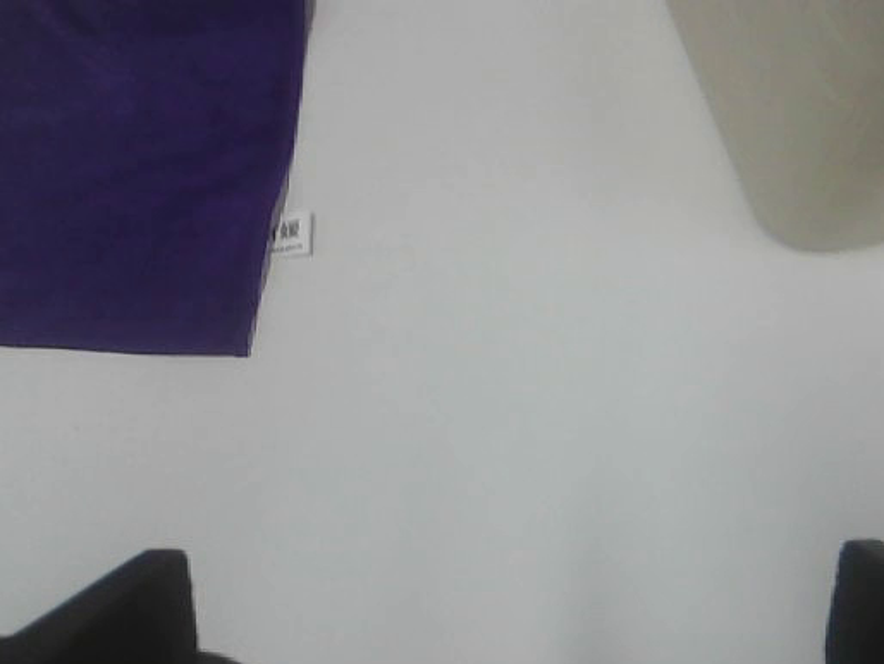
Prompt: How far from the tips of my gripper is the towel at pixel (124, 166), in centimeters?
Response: 36.9 cm, roughly.

